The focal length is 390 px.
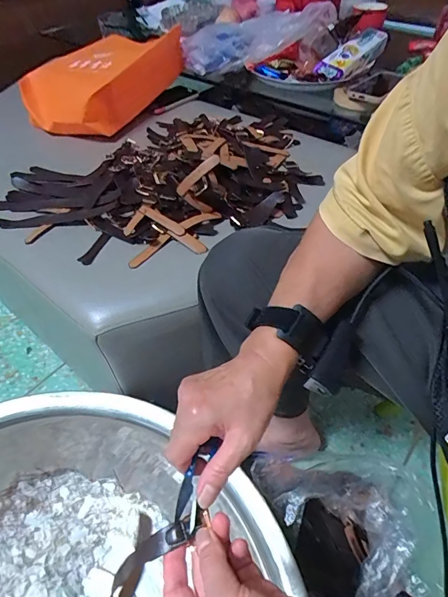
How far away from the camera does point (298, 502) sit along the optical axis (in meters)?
0.503

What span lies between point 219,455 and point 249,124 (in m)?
0.738

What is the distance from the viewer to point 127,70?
2.539 feet

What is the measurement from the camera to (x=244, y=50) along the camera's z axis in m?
0.916

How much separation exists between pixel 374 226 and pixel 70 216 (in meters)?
0.481

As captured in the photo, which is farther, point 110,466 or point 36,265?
point 110,466

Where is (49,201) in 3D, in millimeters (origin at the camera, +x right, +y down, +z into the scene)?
(-297, -165, 656)

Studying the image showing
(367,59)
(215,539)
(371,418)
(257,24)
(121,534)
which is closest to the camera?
(215,539)

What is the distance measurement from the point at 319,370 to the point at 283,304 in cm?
6.7

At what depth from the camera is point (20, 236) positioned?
1.980 ft

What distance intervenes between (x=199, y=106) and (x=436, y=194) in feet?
2.577

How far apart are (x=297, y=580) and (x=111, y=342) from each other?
1.192 feet

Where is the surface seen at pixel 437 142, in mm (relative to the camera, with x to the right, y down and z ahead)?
(154, -113, 279)

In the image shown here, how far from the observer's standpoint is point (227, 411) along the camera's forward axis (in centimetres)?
29.7

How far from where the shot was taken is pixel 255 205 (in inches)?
24.58

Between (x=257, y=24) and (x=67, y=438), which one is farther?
(x=257, y=24)

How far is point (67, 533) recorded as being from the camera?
629 mm

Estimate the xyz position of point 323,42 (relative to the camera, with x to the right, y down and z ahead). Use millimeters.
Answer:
(221, -571, 859)

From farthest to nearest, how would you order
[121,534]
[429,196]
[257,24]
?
1. [257,24]
2. [121,534]
3. [429,196]

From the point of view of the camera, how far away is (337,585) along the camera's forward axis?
53.0 centimetres

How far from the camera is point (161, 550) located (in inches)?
11.22

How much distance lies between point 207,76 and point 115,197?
48.0 centimetres

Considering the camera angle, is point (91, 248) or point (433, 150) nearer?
point (433, 150)
